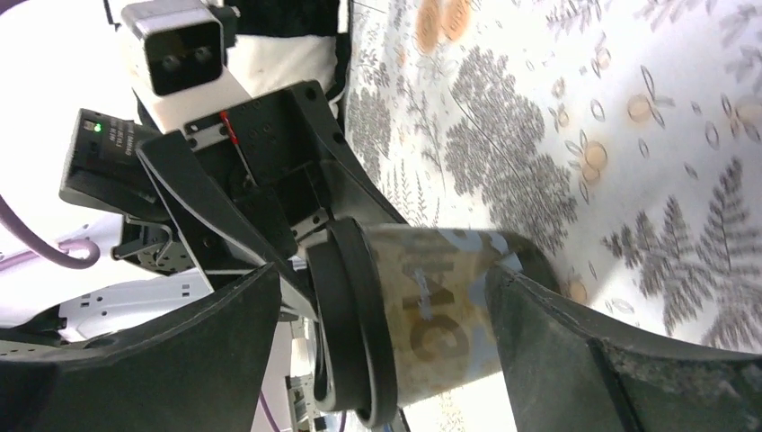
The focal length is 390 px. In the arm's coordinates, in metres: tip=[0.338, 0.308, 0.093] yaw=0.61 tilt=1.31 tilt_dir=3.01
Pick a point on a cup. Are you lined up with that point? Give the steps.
Cup: pixel (440, 315)
Spot straight below the gripper: (382, 268)
Offset right in the image ≈ 0.008 m
Offset up in the image ≈ -0.020 m
Image right, in the arm's axes = (cos(yaw), sin(yaw)) = (cos(0.61), sin(0.61)) = (0.820, 0.573)
Image up, in the arm's axes = (-sin(yaw), cos(yaw)) = (-0.573, 0.820)
Move = offset right · image right + offset up · image up = 0.008 · (0.820, 0.573) + (-0.020) · (-0.573, 0.820) = (0.018, -0.012) m
Goal = tip + move = (0.338, 0.308) + (0.018, -0.012) = (0.356, 0.296) m
Length of the move = √(0.018² + (-0.012)²) = 0.022 m
Lined up (within 0.02 m)? 0.022 ≥ 0.02, so no
